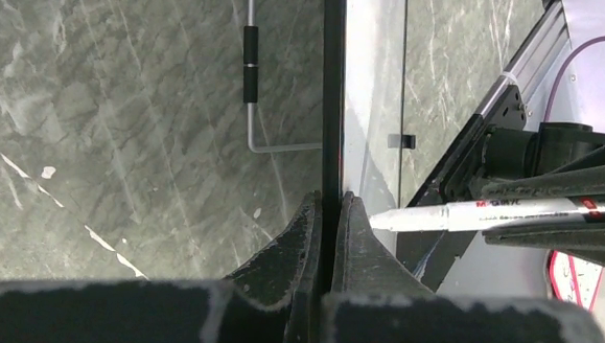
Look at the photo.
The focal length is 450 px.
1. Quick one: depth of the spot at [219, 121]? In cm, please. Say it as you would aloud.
Thirty-three centimetres.
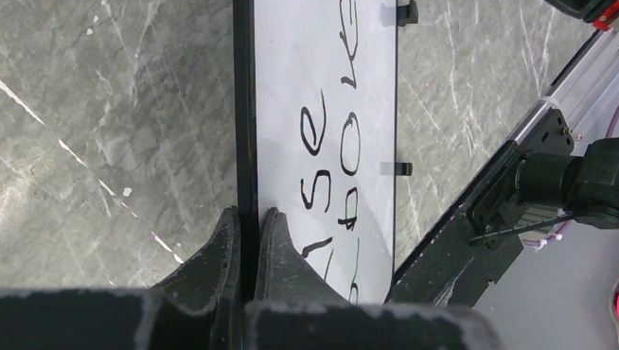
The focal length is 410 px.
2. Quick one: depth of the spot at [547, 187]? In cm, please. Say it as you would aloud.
Forty-nine centimetres.
